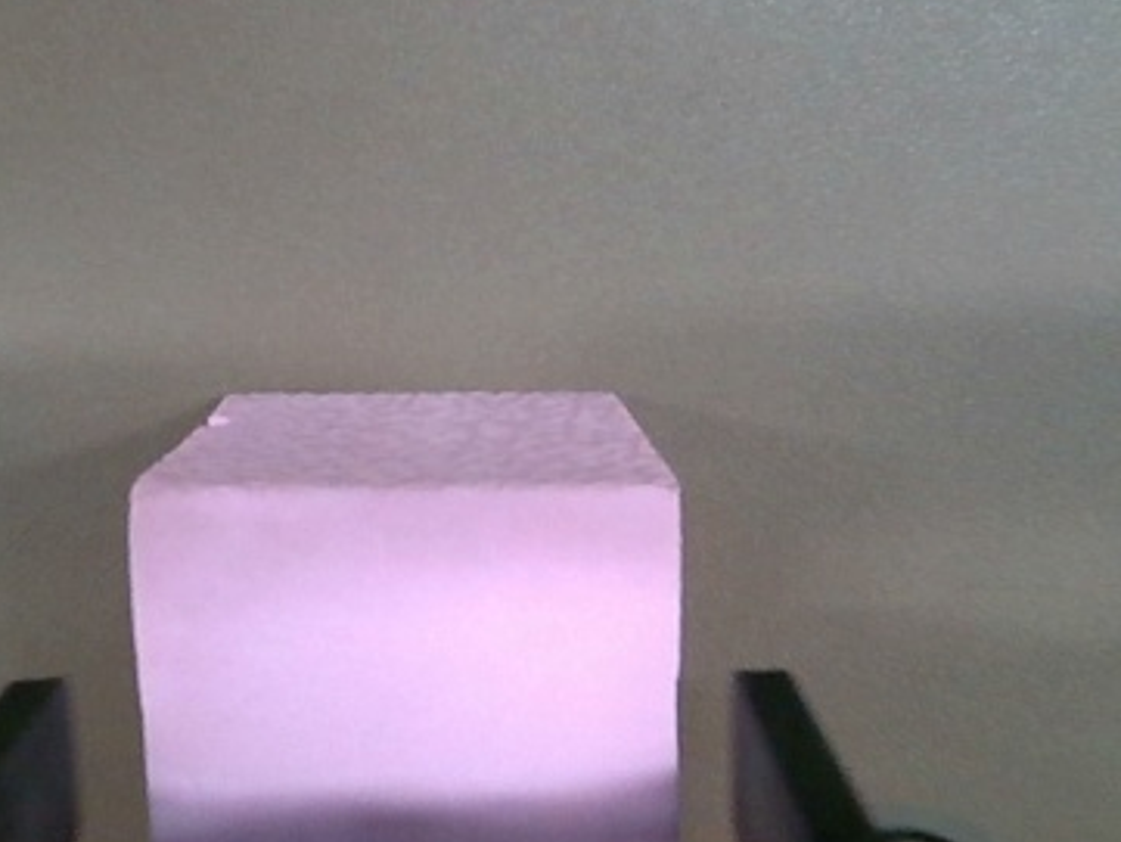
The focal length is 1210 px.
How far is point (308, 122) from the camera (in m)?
0.183
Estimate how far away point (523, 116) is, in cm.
18.4
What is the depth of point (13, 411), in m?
0.184
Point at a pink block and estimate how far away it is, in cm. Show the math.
Pixel: (405, 598)
Endpoints: (143, 701), (674, 694)
Apparent span = √((674 - 143)² + (701 - 694)²) = 531 px
Physical span ≈ 5.5 cm
Distance = focal length × physical span / apparent span = 1210 × 5.5 / 531 = 12.5 cm
